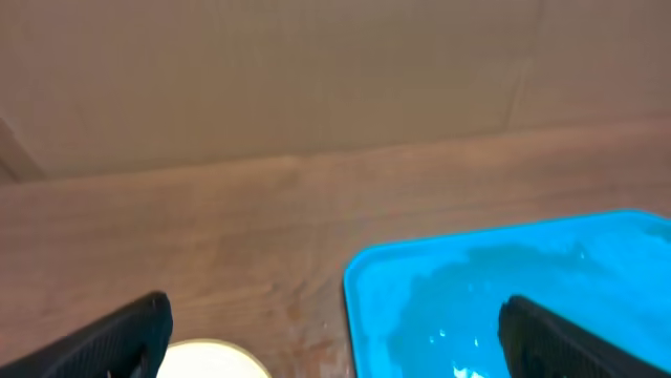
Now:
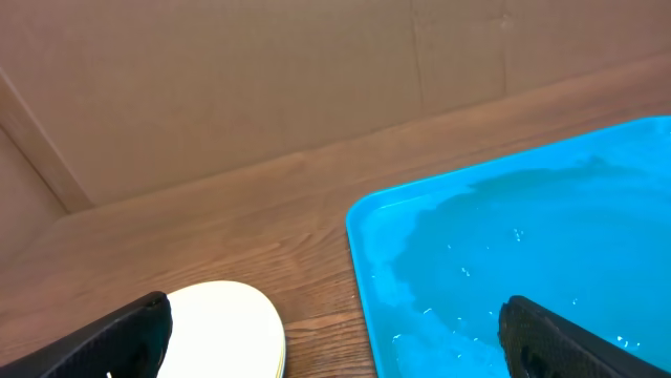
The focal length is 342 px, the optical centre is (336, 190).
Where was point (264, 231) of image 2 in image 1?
[255, 265]
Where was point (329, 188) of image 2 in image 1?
[323, 219]
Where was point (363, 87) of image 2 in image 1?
[368, 101]
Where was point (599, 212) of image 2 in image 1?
[576, 317]
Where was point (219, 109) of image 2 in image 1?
[206, 99]
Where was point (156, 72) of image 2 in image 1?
[134, 48]
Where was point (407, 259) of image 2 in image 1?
[401, 338]
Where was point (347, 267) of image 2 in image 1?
[343, 332]
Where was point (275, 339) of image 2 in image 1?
out of view
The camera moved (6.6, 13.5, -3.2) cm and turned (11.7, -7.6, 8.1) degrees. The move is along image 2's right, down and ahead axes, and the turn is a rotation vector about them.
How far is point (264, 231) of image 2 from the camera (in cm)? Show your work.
Match in image 1: (255, 265)
Lens distortion: small
With the camera's turn undone = (255, 265) rotated by (-11.7, 7.6, -8.1) degrees = (315, 348)
Parallax in y = 348 - 231 = 117 px
Pixels from centre = 348 - 190 = 158 px
Depth = (focal length × move down - pixels from centre × move ahead) / parallax = (342 × 13.5 - 158 × (-3.2)) / 117 = (4617 - (-505.6)) / 117 = 5122.6 / 117 = 43.8 cm
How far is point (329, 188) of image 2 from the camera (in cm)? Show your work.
Match in image 1: (323, 219)
Lens distortion: small
With the camera's turn undone = (323, 219) rotated by (-11.7, 7.6, -8.1) degrees = (378, 290)
Parallax in y = 290 - 188 = 102 px
Pixels from centre = 290 - 190 = 100 px
Depth = (focal length × move down - pixels from centre × move ahead) / parallax = (342 × 13.5 - 100 × (-3.2)) / 102 = (4617 - (-320)) / 102 = 4937 / 102 = 48.4 cm
